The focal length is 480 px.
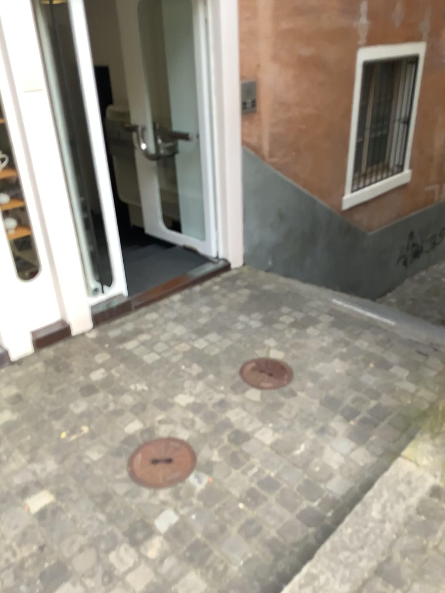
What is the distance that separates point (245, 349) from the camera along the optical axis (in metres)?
3.01

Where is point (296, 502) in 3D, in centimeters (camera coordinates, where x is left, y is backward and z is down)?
(-30, -195, 86)

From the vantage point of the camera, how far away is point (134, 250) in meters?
4.63

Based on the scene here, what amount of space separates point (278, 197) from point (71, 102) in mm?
1965

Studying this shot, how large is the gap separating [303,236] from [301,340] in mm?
1827

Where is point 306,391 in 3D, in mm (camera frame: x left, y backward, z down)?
(-456, -2617, 548)

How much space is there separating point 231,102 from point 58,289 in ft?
5.88

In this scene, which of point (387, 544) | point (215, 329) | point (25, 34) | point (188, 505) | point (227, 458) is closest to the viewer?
point (387, 544)

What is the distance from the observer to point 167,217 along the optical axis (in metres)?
4.68

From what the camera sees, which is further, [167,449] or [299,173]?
[299,173]

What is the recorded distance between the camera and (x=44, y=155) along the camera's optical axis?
265 cm

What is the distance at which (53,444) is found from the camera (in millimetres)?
2279

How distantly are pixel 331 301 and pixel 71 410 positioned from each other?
1.99 metres

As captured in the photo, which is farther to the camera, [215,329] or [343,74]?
[343,74]

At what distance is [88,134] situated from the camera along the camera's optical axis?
2924mm

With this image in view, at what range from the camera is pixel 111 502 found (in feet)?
6.46

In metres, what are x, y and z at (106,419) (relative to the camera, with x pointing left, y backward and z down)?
(0.58, -2.44, 0.65)

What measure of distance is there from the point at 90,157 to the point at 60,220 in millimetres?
476

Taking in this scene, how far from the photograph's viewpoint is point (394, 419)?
7.86 ft

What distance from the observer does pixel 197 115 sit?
12.1ft

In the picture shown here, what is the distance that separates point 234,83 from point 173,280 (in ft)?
4.93

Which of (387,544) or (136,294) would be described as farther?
(136,294)

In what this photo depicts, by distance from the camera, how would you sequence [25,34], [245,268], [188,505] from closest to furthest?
[188,505], [25,34], [245,268]
